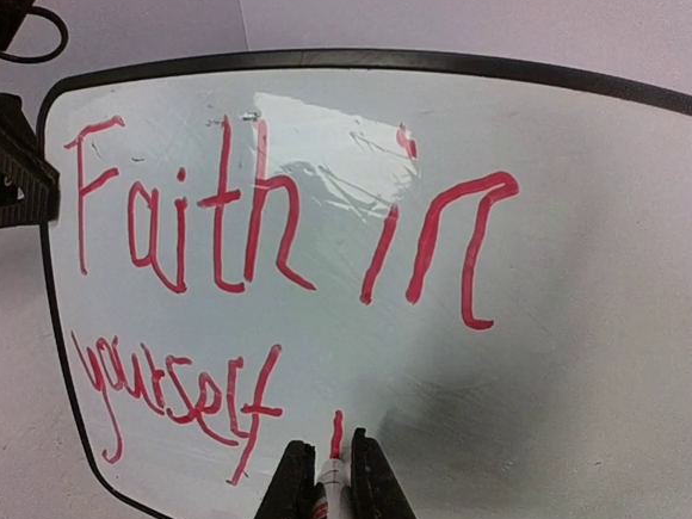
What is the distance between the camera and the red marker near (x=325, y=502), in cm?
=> It's roughly 7.6 cm from the lens.
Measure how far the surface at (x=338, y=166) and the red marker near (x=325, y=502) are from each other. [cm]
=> approx 8.0 cm
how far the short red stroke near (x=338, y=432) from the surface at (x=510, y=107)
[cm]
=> I'd say 10.8 cm.
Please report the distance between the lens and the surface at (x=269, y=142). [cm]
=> About 10.7 cm from the camera.
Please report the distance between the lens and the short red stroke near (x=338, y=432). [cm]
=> The short red stroke near (x=338, y=432) sits about 12.5 cm away.
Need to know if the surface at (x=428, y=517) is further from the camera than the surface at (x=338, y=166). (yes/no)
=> Yes.
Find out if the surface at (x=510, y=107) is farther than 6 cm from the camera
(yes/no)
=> Yes.
